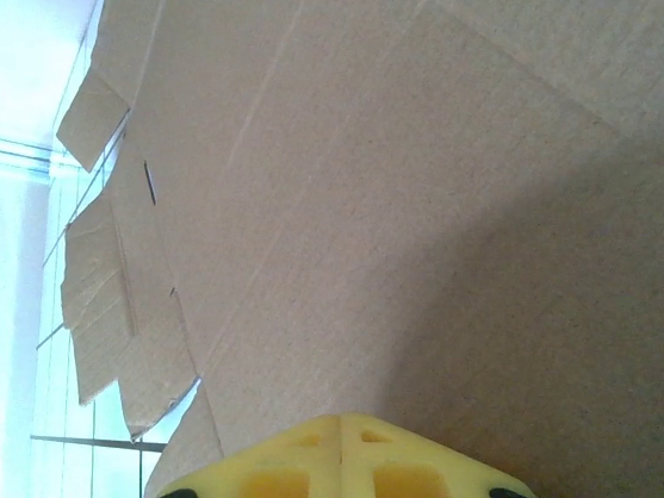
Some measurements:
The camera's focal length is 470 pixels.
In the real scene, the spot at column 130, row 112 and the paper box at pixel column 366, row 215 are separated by 244 mm, point to point.
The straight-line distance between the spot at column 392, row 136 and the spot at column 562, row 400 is 65 mm.
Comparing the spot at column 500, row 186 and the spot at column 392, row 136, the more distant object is the spot at column 392, row 136.
